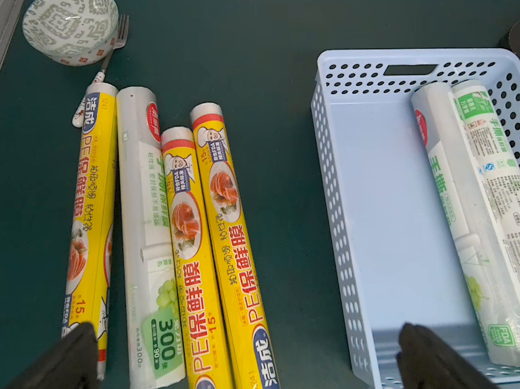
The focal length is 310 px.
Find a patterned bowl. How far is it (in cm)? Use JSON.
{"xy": [71, 19], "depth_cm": 45.6}
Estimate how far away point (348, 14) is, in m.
0.499
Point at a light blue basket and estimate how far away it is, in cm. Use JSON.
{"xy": [401, 278], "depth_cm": 34.5}
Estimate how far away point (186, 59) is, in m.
0.452
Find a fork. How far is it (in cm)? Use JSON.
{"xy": [114, 40], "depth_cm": 42.1}
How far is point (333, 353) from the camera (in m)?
0.317
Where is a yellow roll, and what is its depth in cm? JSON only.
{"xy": [256, 376], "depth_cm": 27.3}
